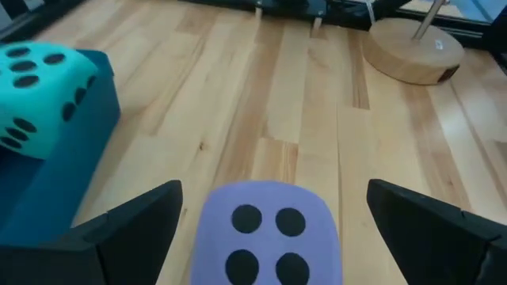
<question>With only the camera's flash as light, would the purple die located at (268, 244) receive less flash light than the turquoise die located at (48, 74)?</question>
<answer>no</answer>
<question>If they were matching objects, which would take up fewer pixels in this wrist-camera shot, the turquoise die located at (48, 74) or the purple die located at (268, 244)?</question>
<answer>the turquoise die</answer>
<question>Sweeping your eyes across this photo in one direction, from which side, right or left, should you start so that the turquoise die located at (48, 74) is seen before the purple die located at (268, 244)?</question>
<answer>left</answer>
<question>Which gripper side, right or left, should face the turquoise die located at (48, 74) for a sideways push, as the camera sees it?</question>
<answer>left</answer>
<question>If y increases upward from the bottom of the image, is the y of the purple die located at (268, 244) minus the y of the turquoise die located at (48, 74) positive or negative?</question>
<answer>negative</answer>
